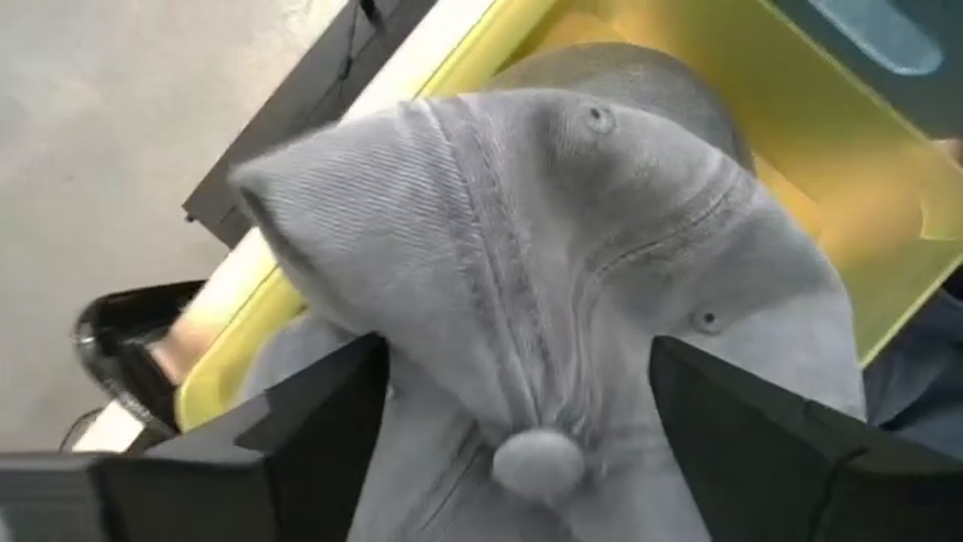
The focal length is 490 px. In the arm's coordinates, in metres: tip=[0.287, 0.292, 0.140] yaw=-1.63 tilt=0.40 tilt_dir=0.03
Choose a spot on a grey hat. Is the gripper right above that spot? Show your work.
Grey hat: pixel (572, 301)
Going straight down, the gripper lands at: (529, 360)
Error right in the picture ≈ 0.010 m
Error up in the picture ≈ 0.013 m
Picture right, in the arm's axes = (cos(yaw), sin(yaw)) = (cos(-1.63), sin(-1.63)) = (-0.059, -0.998)
Picture up, in the arm's axes = (-sin(yaw), cos(yaw)) = (0.998, -0.059)
Move = error right · picture right + error up · picture up = 0.010 · (-0.059, -0.998) + 0.013 · (0.998, -0.059) = (0.012, -0.011) m
New position = tip + move = (0.287, 0.292) + (0.012, -0.011) = (0.299, 0.281) m
Distance to move = √(0.012² + (-0.011)²) = 0.016 m
Lined up (within 0.02 m)? 0.016 < 0.02, so yes
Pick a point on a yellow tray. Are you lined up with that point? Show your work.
Yellow tray: pixel (814, 136)
Going straight down, the gripper lands at: (529, 360)
Error right in the picture ≈ 0.129 m
Error up in the picture ≈ 0.084 m
Picture right, in the arm's axes = (cos(yaw), sin(yaw)) = (cos(-1.63), sin(-1.63)) = (-0.059, -0.998)
Picture up, in the arm's axes = (-sin(yaw), cos(yaw)) = (0.998, -0.059)
Move = error right · picture right + error up · picture up = 0.129 · (-0.059, -0.998) + 0.084 · (0.998, -0.059) = (0.076, -0.134) m
New position = tip + move = (0.287, 0.292) + (0.076, -0.134) = (0.363, 0.158) m
Distance to move = √(0.076² + (-0.134)²) = 0.154 m
Lined up (within 0.02 m)? 0.154 ≥ 0.02, so no
